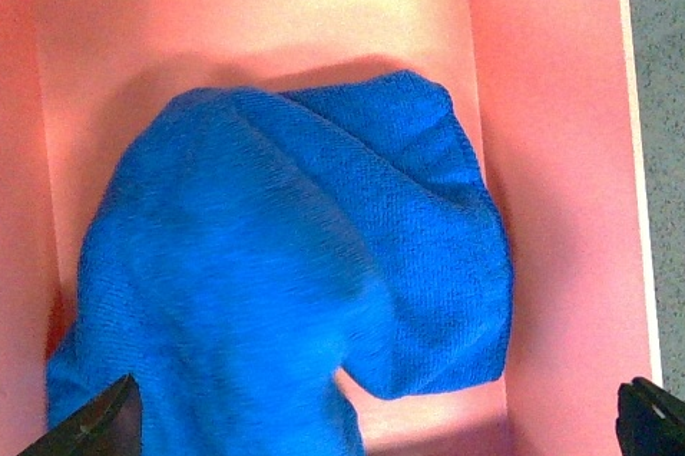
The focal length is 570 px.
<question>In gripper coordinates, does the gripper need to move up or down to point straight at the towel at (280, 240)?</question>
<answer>down</answer>
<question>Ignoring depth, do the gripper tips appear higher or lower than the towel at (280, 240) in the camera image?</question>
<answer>lower</answer>
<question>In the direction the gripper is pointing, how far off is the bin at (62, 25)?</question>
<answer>around 8.0 inches</answer>
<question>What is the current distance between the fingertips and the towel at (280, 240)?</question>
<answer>around 4.4 inches</answer>
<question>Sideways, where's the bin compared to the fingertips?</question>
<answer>left: 5.1 inches</answer>
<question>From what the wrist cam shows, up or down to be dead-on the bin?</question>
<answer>up</answer>
